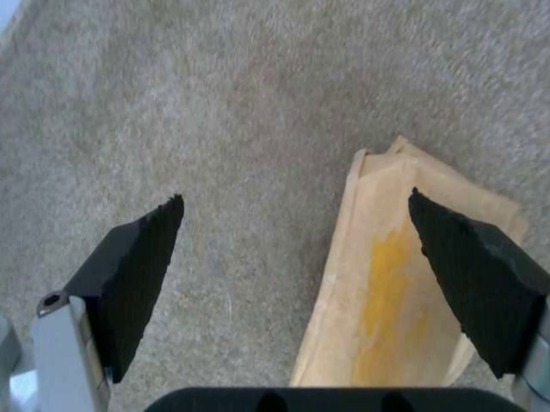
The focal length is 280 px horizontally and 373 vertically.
Prompt: How far into the scene is point (73, 158), counting from the camera? Answer in a sentence.
Response: The depth of point (73, 158) is 11.4 inches.

Prompt: Measure the straight-line distance from point (20, 122) to point (69, 295). Answer in a sentence.
Response: distance from point (20, 122) to point (69, 295) is roughly 13.1 inches

Prompt: Depth-wise, how much farther is point (425, 18) than point (69, 295)? Answer in a sentence.
Response: Along the optical axis, point (425, 18) is offset behind point (69, 295) by 4.8 inches.

Prompt: Kindly provide the distance between point (38, 122) and point (518, 54). Answer in a sentence.
Response: Measured in 3D, the distance from point (38, 122) to point (518, 54) is 16.9 inches.

Prompt: Estimate the true distance between point (229, 338) and point (73, 158). Answer in a sentence.
Response: In the real scene, point (229, 338) and point (73, 158) are separated by 8.5 inches, point to point.

Prompt: Give the depth of point (20, 122) relative to the camera. Answer in a sentence.
Response: The distance between the camera and point (20, 122) comes out to 12.0 inches.

Prompt: Which object, point (38, 122) or point (229, 338), has more distance to the camera? Answer in a sentence.
Response: For point (38, 122) versus point (229, 338), the deeper object is point (38, 122).

Prompt: Depth reading at point (518, 54)? Answer in a sentence.
Response: Seen from the camera, point (518, 54) lies at a depth of 7.1 inches.

